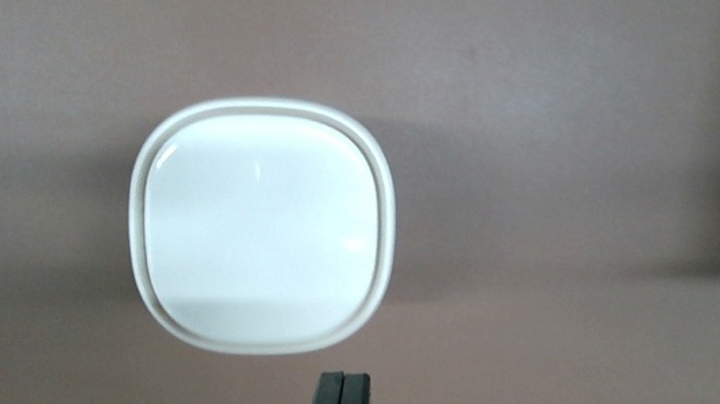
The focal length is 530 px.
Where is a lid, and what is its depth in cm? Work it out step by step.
Position in the image: (262, 197)
Edge pixels: (129, 225), (394, 225)
Size in the image = 394 - 129 = 265 px
Physical size ≈ 12.9 cm
Distance = focal length × physical size / size in the image = 530 × 12.9 / 265 = 25.8 cm
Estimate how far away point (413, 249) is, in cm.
41.2
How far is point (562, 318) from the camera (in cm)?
43.6
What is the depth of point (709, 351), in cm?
45.6
